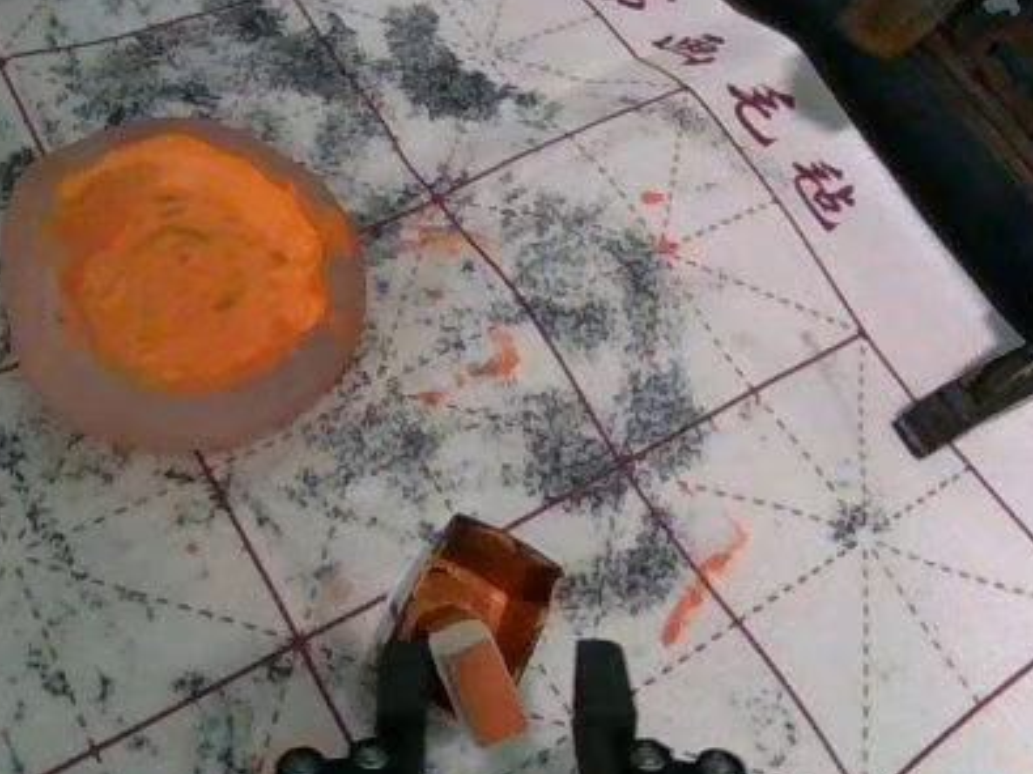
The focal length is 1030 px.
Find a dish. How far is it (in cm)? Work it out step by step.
Position in the image: (40, 309)
Opposite edges: (3, 287), (367, 287)
Span in pixels = 367 - 3 = 364 px
Actual span ≈ 9.3 cm
Depth = focal length × actual span / span in pixels = 1030 × 9.3 / 364 = 26.3 cm
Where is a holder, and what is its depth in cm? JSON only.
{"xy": [519, 576], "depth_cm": 21.1}
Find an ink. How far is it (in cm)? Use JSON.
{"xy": [189, 262], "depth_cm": 27.3}
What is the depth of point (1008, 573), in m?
0.284
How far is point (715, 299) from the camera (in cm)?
30.8
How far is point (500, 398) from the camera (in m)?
0.280
